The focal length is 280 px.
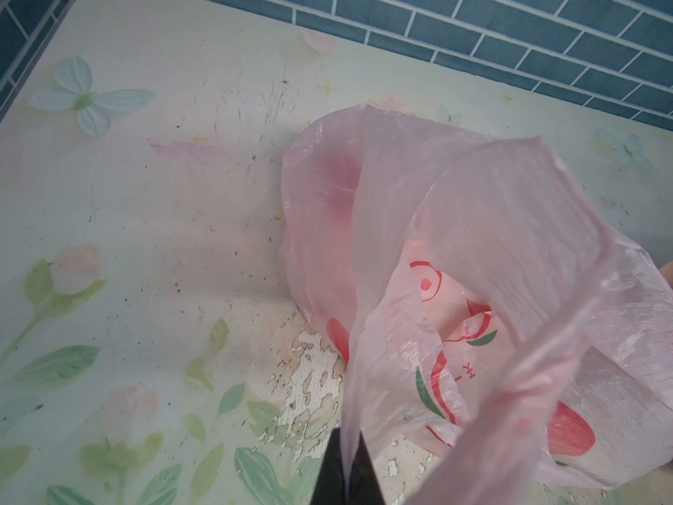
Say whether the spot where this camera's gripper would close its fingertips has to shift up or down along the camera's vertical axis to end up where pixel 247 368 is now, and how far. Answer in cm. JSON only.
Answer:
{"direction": "down", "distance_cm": 4.3}

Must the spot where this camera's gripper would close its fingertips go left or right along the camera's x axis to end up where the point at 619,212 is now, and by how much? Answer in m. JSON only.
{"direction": "right", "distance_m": 0.467}

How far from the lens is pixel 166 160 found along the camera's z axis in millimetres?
335

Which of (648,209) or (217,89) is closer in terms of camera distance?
(217,89)

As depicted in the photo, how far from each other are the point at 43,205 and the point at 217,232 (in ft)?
0.528

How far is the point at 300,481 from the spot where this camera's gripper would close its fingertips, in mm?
188

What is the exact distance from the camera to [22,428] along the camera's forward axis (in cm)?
21.2

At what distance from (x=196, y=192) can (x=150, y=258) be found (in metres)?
0.083

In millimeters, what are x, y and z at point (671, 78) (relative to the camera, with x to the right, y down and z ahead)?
(635, -307, 546)

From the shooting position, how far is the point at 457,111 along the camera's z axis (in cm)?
48.3

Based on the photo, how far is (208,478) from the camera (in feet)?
0.716

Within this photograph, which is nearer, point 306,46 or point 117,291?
point 117,291

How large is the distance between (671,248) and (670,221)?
0.060 meters

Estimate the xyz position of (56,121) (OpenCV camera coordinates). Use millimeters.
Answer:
(-304, -133, 330)

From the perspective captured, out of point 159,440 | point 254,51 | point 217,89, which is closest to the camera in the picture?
point 159,440

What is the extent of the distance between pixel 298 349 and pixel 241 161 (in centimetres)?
22.1

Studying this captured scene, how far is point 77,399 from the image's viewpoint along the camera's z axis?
226 millimetres

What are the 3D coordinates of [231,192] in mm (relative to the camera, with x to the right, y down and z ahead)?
(-119, -62, 333)

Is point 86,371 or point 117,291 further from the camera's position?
point 117,291

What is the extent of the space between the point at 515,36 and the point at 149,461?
2.401ft

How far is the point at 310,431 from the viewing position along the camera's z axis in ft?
0.804

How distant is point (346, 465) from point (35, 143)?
429 mm

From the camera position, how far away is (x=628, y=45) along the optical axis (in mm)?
506

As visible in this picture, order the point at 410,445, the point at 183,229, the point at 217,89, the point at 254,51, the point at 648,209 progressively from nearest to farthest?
the point at 410,445
the point at 183,229
the point at 217,89
the point at 254,51
the point at 648,209

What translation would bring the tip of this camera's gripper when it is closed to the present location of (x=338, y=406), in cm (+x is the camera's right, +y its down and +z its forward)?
(0.0, 7.7, 16.7)

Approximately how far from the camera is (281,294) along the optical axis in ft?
0.962

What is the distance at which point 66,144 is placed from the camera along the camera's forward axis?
1.049 ft
